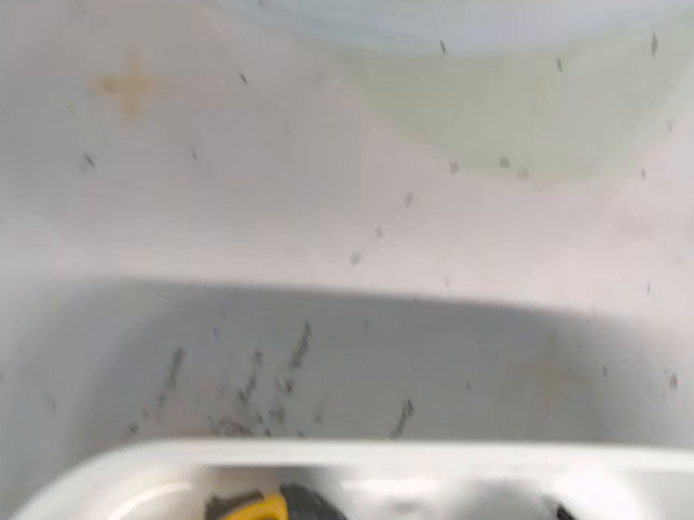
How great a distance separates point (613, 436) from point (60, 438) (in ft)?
0.67

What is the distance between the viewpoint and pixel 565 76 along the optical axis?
0.30 metres

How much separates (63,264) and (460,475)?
15.7 cm

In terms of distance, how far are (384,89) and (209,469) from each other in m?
0.14

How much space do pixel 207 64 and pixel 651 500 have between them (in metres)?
0.23

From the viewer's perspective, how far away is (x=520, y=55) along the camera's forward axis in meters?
0.29

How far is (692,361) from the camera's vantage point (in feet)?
0.96

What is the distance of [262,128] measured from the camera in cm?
27.0

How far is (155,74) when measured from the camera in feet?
0.87

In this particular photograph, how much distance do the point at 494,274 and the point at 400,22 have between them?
0.10m

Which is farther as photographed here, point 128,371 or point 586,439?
point 586,439

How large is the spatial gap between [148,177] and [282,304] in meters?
0.06

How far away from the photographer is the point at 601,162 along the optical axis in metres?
0.29

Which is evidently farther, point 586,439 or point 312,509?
point 586,439

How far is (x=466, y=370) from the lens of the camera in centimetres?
27.5

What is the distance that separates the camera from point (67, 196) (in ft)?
0.84

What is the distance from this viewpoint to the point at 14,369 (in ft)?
0.81

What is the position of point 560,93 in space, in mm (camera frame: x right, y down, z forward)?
(90, -64, 295)

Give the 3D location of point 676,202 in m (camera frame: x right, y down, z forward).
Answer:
(0.142, -0.022, 0.300)

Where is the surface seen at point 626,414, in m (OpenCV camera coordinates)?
(0.114, 0.059, 0.285)
